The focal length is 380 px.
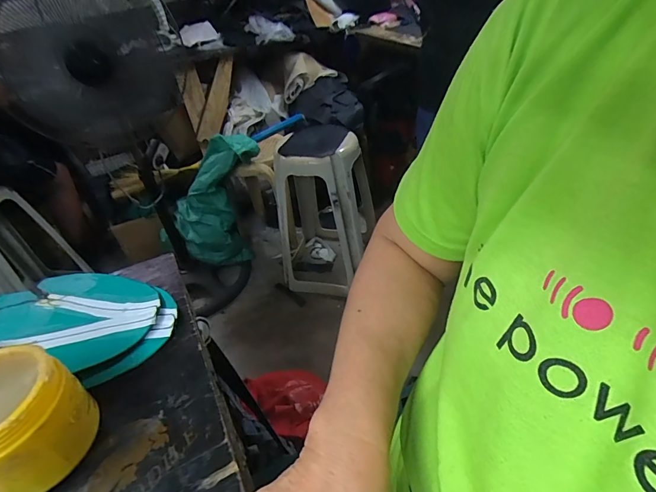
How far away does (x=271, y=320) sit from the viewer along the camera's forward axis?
4.529 ft

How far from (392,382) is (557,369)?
12.6 cm

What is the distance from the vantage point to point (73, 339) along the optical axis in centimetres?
41.1

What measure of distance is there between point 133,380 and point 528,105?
1.356 ft

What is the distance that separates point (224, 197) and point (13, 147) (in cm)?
74.5

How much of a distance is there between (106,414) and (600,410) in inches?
15.18

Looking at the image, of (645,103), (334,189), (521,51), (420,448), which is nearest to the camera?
(645,103)

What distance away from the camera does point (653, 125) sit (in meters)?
0.146

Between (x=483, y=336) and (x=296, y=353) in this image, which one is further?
(x=296, y=353)

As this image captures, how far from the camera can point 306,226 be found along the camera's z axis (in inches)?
66.31

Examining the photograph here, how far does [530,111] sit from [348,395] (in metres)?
0.208

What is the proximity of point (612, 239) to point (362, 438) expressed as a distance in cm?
18.1

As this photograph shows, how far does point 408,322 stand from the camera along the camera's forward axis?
313 millimetres

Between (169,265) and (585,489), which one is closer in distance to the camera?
(585,489)

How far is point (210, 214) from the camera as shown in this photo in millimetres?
1453

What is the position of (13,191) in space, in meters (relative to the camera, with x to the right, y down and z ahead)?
(-1.151, -0.200, 1.411)

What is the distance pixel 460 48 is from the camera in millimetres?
1060

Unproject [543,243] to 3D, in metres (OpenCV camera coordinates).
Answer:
(0.106, -0.001, 0.183)

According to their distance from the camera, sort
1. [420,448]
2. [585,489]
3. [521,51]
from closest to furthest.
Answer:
[585,489] → [521,51] → [420,448]

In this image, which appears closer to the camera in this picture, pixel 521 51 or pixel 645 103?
pixel 645 103

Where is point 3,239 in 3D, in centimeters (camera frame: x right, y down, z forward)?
(-127.0, -2.4, 151.0)

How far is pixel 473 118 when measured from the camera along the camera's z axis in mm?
227

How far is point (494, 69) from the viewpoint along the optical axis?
208mm
